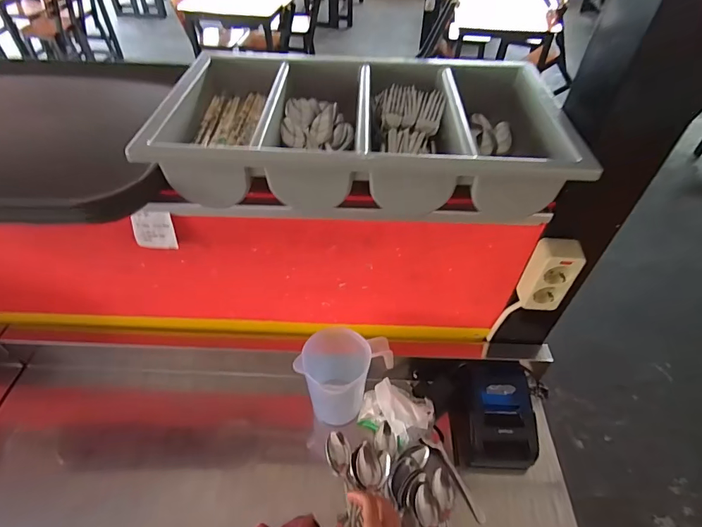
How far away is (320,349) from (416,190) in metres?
0.327

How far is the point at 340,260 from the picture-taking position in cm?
62.9

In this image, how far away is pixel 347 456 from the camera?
2.240 ft

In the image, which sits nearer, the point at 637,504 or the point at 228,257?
the point at 228,257

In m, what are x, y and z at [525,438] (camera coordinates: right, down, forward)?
(0.280, 0.281, 0.652)

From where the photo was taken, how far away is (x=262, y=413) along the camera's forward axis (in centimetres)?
83.1

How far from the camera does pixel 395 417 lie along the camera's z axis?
674 mm

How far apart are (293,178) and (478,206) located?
222mm

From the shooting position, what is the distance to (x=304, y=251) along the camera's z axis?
61.6 centimetres

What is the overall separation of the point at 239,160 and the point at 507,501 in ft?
2.300

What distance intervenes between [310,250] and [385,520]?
38.5cm

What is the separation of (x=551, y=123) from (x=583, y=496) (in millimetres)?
1514

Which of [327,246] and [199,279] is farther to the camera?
[199,279]

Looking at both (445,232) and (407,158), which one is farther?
(445,232)

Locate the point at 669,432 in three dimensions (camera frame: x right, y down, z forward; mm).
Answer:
(1296, 689, 1648)

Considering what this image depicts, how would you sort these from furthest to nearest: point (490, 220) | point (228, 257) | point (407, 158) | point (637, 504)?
1. point (637, 504)
2. point (228, 257)
3. point (490, 220)
4. point (407, 158)

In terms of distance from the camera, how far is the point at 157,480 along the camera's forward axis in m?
0.683

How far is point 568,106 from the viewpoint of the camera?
51.2 centimetres

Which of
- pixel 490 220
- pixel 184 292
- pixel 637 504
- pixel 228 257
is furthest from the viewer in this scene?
pixel 637 504

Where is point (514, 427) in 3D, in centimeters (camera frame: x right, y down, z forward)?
(26.5, 26.6, 65.8)

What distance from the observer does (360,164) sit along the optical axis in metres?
0.452

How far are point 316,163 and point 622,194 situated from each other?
0.399 metres

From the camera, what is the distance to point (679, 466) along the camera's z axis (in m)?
1.597
